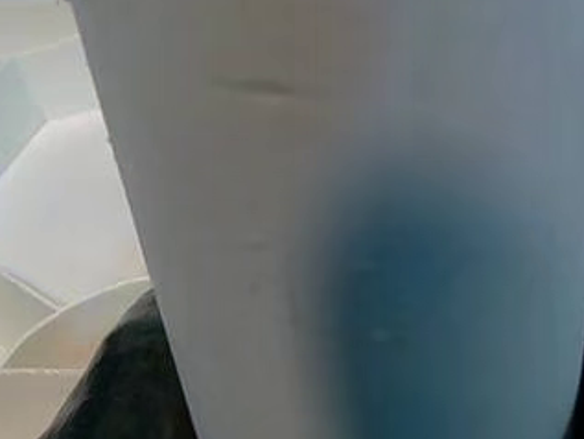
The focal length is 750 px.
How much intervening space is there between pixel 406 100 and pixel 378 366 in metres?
0.019

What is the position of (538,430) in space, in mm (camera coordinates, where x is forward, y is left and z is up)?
(60, -20, -17)

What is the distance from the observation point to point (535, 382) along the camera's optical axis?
0.191ft

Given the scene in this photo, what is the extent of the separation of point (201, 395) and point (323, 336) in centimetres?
1.3

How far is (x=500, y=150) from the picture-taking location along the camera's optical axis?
0.167 feet

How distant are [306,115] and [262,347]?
1.7 cm

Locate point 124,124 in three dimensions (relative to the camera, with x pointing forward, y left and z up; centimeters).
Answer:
(5.4, 1.2, 0.7)

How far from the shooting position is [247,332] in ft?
0.180

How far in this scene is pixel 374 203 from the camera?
0.167 feet

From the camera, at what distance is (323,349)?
2.11 inches

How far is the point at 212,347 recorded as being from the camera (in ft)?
0.186

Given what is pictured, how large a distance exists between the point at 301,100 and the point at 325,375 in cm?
2.0

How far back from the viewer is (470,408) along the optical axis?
0.056 meters

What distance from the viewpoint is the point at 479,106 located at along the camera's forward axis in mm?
50

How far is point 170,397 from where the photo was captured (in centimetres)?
6.4

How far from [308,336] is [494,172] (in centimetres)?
1.7

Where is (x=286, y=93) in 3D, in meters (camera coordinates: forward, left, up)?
(0.049, 0.000, 0.008)

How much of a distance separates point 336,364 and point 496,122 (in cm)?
2.0
